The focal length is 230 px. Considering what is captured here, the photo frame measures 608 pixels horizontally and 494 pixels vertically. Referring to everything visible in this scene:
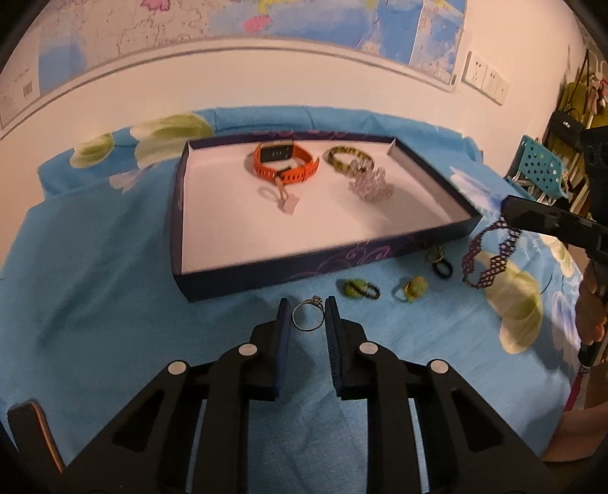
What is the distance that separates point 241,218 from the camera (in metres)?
0.190

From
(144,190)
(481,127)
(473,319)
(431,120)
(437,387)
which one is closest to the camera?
(437,387)

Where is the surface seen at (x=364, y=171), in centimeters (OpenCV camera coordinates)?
(7.0, -8.7, 26.2)

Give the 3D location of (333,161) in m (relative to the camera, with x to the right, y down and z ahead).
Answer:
(0.034, -0.101, 0.270)

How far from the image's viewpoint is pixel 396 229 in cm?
21.2

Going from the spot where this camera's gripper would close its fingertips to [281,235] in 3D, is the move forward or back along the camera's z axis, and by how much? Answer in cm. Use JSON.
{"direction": "forward", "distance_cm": 5.4}

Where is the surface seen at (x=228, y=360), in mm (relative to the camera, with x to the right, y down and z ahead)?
(-27, 40, 71)

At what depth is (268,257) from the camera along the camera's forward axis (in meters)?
0.168

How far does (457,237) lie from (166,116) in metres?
0.405

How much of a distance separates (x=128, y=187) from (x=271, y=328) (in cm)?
23.6

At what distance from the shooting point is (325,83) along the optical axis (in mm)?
303

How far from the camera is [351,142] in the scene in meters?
0.300

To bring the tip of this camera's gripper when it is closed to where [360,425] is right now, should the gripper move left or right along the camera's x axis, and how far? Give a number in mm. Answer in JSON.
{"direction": "right", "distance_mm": 30}

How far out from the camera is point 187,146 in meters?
0.222

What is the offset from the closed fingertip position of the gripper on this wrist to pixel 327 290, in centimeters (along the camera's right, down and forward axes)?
(1.5, -0.3, 2.8)

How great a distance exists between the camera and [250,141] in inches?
9.89

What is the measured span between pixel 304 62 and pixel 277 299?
32.7 centimetres

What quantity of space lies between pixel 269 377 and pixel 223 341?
0.067m

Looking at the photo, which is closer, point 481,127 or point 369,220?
point 369,220

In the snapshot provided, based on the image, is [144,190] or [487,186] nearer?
[144,190]

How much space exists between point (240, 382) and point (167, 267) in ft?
0.398

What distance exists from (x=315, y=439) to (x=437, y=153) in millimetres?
521

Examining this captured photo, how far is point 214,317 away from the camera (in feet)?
0.435

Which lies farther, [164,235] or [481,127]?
[481,127]

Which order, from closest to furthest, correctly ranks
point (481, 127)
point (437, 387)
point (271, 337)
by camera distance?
point (437, 387) < point (271, 337) < point (481, 127)

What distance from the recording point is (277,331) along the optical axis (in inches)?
3.57

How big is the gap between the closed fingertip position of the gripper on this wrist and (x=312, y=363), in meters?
0.035
